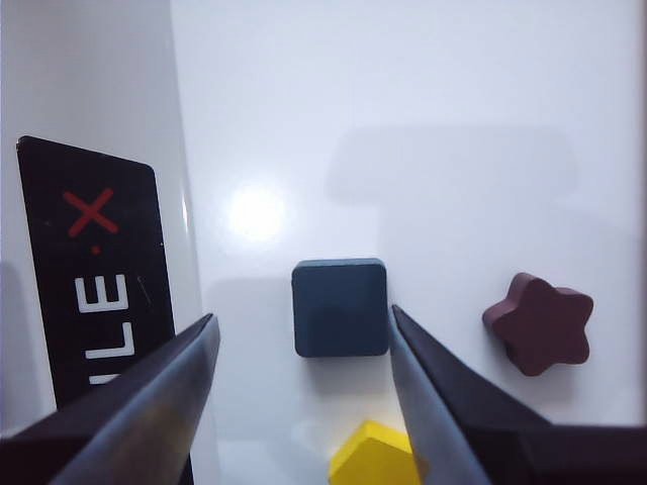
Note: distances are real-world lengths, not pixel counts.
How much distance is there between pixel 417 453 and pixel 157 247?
0.472 ft

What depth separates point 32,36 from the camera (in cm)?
20.4

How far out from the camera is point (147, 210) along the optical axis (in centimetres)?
20.4

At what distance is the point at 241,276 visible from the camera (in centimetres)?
17.1

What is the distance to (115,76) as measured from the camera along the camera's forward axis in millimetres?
201

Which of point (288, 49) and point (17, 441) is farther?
point (288, 49)

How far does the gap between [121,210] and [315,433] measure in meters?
0.126

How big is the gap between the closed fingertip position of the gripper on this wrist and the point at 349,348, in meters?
0.025

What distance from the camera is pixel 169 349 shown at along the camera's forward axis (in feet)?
0.374

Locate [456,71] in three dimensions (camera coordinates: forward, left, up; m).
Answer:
(0.157, -0.043, 0.058)

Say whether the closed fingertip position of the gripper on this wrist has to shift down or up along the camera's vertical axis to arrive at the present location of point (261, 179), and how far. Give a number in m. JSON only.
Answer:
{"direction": "up", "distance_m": 0.047}

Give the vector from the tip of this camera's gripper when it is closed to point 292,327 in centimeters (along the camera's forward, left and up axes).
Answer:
(3.3, 0.5, -0.8)

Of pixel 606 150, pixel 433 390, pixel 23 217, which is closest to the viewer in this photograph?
pixel 433 390

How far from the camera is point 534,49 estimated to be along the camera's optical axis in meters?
0.153

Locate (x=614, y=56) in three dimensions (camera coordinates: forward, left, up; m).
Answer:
(0.149, -0.092, 0.060)

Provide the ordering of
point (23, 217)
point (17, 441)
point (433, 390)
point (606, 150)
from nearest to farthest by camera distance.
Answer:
point (17, 441)
point (433, 390)
point (606, 150)
point (23, 217)

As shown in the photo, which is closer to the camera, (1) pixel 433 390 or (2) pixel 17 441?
(2) pixel 17 441

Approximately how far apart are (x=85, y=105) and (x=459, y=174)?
0.533ft

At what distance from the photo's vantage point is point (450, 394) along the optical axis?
0.090 m

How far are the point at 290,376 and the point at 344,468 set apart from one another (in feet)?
0.119

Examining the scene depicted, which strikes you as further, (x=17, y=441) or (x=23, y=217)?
(x=23, y=217)

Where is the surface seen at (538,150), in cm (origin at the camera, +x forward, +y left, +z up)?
(15.4, -7.0, 3.1)

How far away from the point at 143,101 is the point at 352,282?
12.5cm

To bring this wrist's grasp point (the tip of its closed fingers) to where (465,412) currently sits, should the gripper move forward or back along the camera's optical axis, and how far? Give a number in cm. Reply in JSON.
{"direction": "back", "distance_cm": 5.3}

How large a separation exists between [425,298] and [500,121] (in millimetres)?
66

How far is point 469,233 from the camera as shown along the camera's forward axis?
0.524 feet

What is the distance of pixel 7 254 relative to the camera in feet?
0.687
